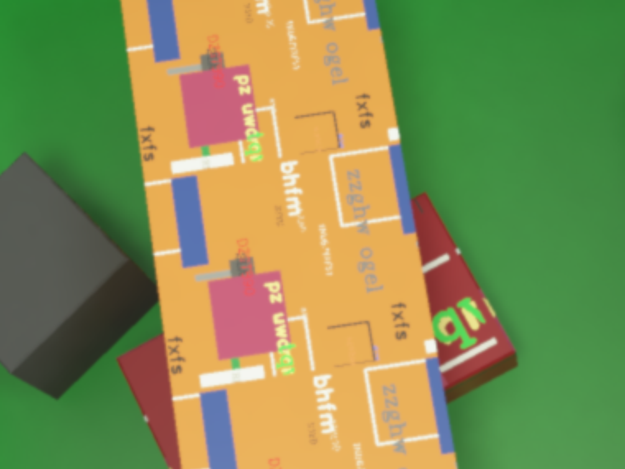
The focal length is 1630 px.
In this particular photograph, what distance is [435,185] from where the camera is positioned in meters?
0.505

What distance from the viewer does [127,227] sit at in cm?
51.6

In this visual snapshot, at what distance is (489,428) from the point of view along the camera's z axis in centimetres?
48.3

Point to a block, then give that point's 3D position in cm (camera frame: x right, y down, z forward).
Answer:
[37, 278], at (-7.9, 1.3, 46.6)

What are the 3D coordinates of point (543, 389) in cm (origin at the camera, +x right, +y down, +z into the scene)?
(6.9, 4.6, 48.3)

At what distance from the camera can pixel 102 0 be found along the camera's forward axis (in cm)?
53.8

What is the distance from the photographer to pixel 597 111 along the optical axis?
504mm

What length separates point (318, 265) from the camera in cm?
42.4

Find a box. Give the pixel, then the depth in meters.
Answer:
[293, 290], 0.423 meters

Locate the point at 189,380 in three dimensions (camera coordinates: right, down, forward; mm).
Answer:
(-31, 38, 417)

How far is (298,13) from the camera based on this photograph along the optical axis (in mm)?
445

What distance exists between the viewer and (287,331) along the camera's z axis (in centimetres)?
42.0
